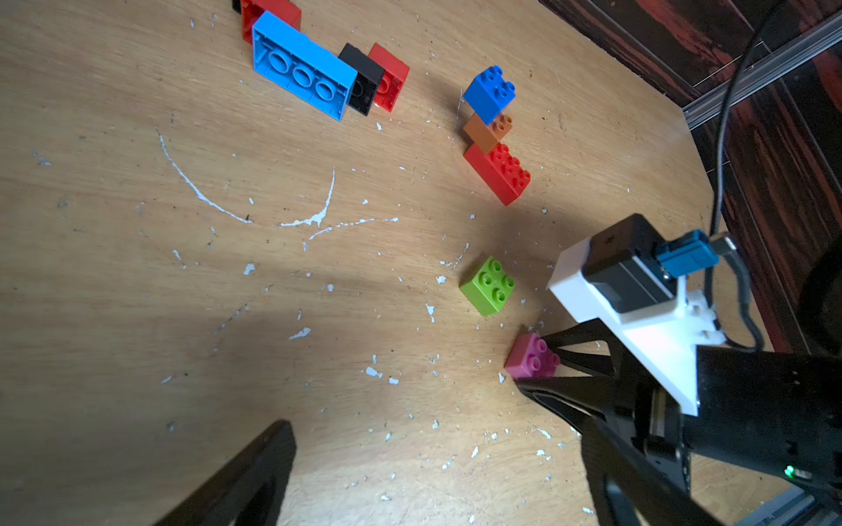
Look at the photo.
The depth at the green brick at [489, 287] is 230 millimeters.
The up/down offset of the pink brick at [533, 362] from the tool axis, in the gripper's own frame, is 75 millimeters down.
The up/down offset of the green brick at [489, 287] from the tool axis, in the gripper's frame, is 30 millimeters down.
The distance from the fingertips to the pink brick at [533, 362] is 152 millimeters.
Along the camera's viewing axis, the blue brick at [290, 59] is 202 millimeters out.
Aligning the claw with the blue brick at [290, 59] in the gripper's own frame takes 96 millimeters to the left and 115 millimeters up.
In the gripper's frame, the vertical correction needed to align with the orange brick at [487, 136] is 66 millimeters up.
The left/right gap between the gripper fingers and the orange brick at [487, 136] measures 50 millimeters to the right.
